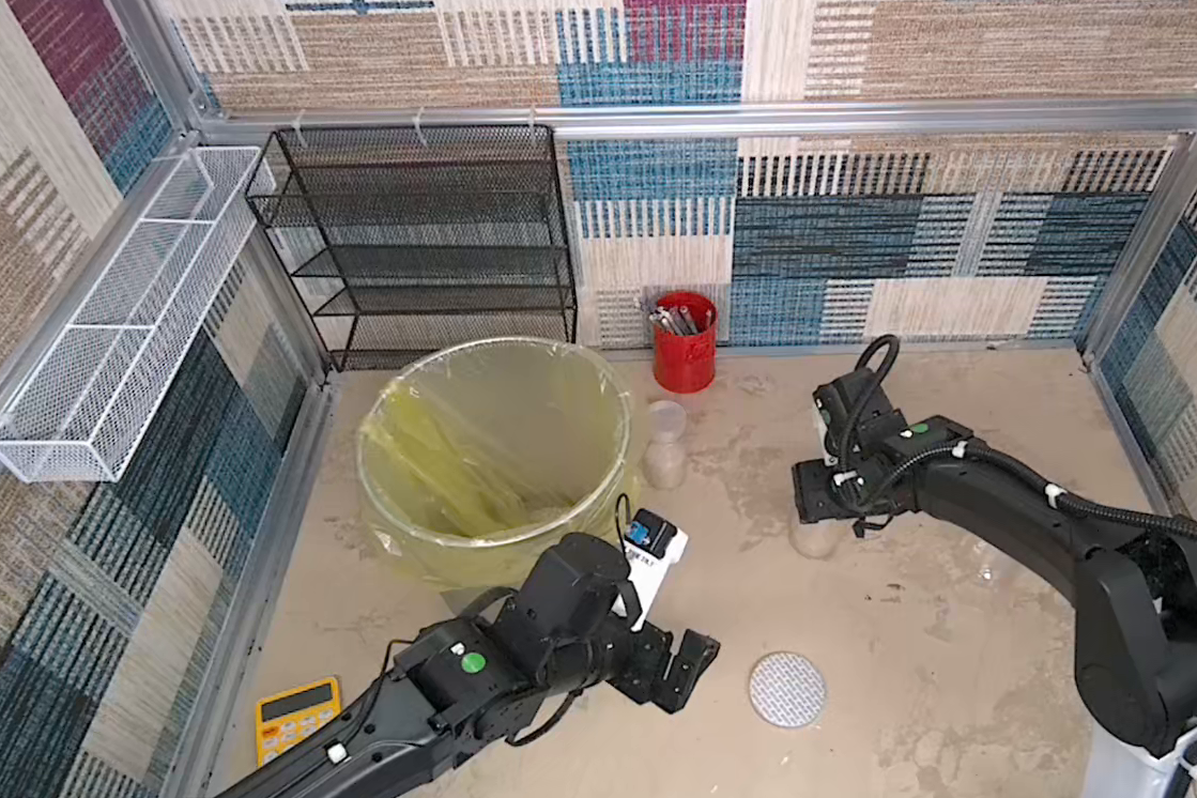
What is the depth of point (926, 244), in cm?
114.1
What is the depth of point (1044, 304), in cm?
121.9
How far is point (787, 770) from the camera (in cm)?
85.5
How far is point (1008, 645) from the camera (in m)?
0.938
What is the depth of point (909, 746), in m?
0.867
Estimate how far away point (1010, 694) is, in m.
0.898
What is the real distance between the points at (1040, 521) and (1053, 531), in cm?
1.3
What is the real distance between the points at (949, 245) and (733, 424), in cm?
39.5
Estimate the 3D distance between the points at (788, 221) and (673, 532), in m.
0.584
